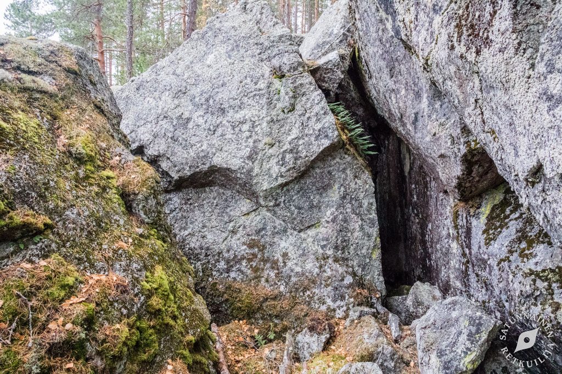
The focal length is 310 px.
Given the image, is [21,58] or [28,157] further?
[21,58]

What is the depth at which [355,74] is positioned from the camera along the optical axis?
29.6 feet

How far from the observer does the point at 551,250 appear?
459 cm

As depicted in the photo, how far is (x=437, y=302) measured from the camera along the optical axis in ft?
18.3

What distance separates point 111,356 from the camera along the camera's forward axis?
3.30m

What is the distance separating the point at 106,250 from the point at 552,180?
5418 millimetres

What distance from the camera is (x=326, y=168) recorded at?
24.0 ft

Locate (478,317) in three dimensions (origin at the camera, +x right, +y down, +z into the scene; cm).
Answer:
(313, 208, 487)

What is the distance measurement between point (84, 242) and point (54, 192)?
2.46ft

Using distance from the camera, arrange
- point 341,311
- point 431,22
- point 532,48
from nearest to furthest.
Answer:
point 532,48 → point 431,22 → point 341,311

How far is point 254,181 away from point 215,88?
111 inches

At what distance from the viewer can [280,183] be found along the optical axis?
7078 mm

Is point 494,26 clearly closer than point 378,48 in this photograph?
Yes

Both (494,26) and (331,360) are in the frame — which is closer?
(494,26)

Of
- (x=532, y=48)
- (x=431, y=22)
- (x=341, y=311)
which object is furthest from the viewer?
(x=341, y=311)

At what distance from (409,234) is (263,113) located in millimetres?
5210

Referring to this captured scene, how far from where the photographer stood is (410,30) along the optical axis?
5.72 m

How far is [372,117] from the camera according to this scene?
30.6 ft

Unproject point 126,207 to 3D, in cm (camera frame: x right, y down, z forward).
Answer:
(-242, 31, 480)

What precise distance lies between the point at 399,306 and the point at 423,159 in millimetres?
3395

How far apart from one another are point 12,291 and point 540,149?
5772 millimetres

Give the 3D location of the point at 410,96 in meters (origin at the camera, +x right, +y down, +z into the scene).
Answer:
(2.75, -1.92, 6.52)

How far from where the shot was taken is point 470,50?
4.25 m
